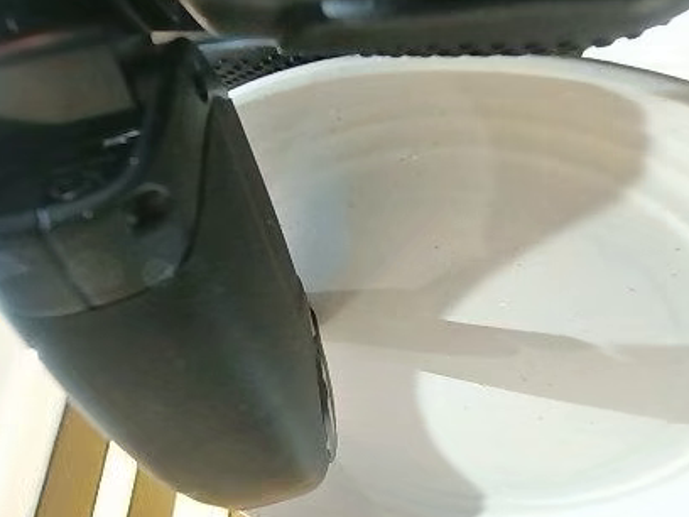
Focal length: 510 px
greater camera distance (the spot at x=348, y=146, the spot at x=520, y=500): spot at x=520, y=500
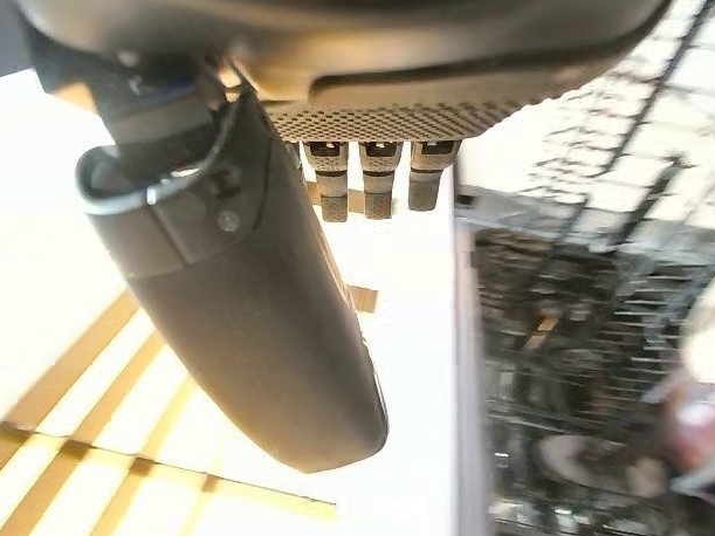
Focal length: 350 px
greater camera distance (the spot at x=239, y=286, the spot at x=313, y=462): spot at x=313, y=462
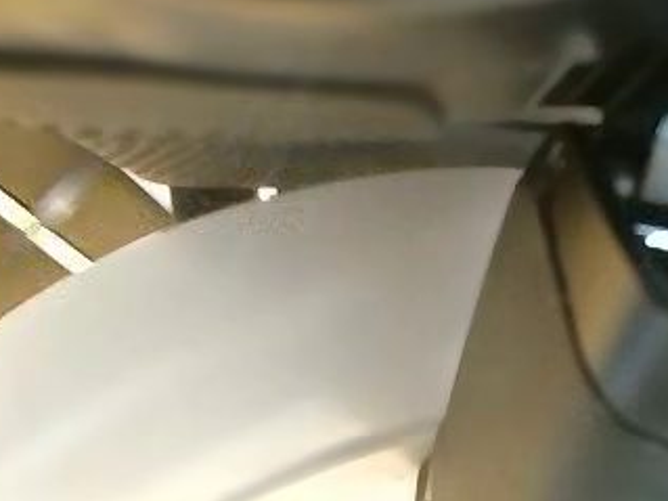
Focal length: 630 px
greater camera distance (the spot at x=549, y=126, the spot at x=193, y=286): spot at x=193, y=286
